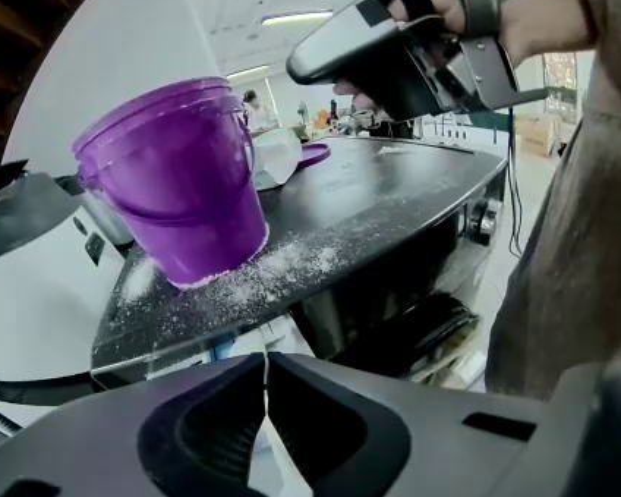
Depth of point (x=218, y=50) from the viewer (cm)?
I'd estimate 277.3 centimeters.
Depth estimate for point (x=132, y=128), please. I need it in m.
It's 0.103 meters away.
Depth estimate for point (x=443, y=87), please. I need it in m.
0.149 meters from the camera.
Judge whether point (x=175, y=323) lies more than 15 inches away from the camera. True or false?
False.
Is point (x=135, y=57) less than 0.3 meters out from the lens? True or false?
False.
